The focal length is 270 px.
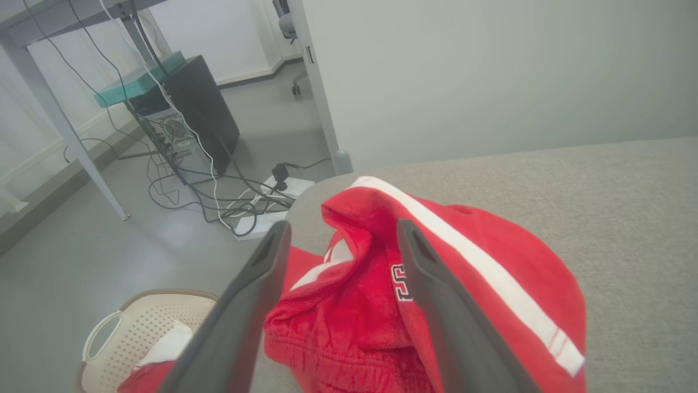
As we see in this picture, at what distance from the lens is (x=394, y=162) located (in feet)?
2.375

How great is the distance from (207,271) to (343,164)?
0.643 meters

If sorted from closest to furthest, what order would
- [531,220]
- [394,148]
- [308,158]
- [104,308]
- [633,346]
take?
[633,346], [531,220], [394,148], [104,308], [308,158]

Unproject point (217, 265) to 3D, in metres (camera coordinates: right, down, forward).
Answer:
(-0.476, 0.209, 0.972)

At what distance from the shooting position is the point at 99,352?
56.5 cm

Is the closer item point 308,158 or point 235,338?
point 235,338

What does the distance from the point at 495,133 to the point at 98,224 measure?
6.020ft

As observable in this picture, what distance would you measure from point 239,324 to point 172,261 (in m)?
1.191

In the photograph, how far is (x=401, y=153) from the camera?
0.700 metres

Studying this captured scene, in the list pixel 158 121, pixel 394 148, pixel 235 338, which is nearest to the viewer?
pixel 235 338

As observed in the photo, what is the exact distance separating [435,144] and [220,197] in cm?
103.4

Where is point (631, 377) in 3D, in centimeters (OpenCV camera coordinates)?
(19.4, 11.6, 16.8)

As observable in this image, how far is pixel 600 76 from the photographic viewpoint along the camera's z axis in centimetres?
50.5

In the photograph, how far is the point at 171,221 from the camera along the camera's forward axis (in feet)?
4.031

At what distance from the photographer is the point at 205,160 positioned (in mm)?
1326

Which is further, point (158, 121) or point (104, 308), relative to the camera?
point (158, 121)

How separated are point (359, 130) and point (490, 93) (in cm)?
30.3

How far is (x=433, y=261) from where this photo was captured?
8.2 cm

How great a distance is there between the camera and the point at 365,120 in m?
0.660

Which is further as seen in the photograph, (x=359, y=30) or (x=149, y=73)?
(x=149, y=73)

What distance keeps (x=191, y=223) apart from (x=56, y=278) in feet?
2.104

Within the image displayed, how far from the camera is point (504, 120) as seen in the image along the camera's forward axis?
597 millimetres

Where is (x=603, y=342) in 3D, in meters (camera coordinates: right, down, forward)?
(0.190, 0.100, 0.187)
